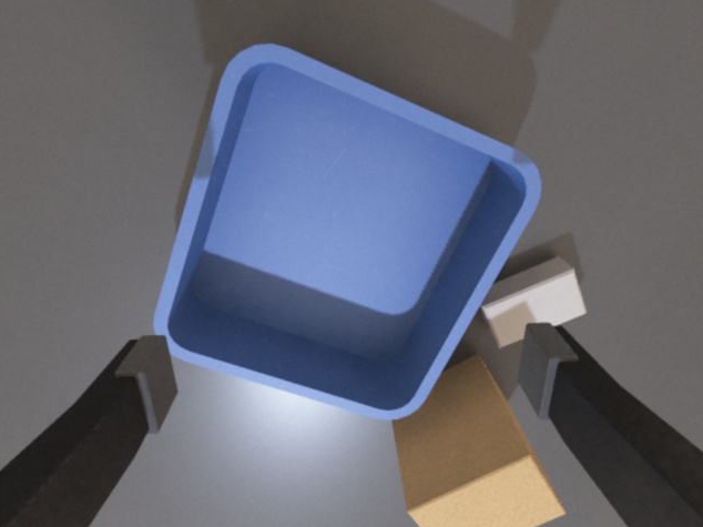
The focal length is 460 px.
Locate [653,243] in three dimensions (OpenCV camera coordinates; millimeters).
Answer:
(164, -11, 250)

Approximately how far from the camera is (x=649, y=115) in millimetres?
224

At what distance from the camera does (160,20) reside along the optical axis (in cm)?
19.9

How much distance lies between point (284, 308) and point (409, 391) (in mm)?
80

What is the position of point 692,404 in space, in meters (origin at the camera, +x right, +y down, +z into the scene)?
(0.219, 0.091, 0.296)

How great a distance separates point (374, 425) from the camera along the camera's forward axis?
29.2cm

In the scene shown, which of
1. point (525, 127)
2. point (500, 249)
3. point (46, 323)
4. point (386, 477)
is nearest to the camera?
point (500, 249)

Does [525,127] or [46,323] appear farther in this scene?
[46,323]

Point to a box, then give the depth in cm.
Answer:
[470, 458], 21.7 cm

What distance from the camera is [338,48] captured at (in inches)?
8.13

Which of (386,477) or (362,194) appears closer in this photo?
(362,194)

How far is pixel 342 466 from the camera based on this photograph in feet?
1.000

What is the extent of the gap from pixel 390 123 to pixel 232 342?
0.132 m

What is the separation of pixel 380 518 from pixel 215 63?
307 millimetres

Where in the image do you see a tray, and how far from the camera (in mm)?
(337, 236), 238 mm

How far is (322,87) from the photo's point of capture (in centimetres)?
21.0

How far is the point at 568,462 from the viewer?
12.25 inches

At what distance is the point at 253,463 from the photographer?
0.300m

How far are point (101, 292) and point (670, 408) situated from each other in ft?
1.158

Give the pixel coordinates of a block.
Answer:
(531, 301)
